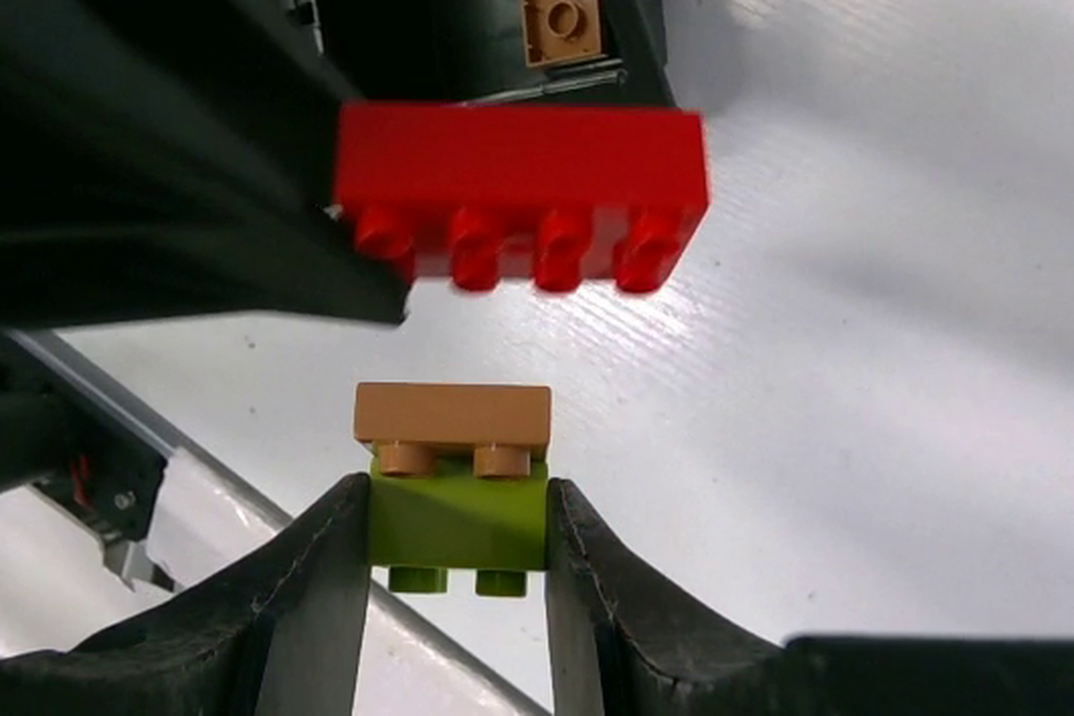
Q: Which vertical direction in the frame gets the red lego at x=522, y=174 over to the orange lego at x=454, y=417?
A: down
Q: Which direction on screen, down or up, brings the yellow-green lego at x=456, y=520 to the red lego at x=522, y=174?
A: up
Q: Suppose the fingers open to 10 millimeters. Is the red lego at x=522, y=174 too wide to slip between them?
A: Yes.
